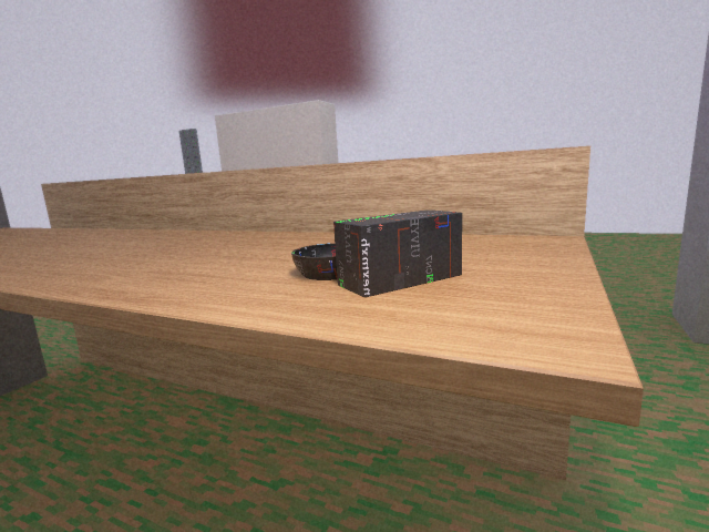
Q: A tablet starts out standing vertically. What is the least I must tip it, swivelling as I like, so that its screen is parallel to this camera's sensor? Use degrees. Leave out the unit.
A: 13
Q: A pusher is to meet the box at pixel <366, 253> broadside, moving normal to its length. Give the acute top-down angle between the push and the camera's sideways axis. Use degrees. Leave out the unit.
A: 61
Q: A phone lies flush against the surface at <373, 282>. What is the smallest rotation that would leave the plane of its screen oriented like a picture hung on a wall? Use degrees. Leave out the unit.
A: 0
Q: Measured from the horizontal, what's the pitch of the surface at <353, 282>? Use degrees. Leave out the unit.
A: 90
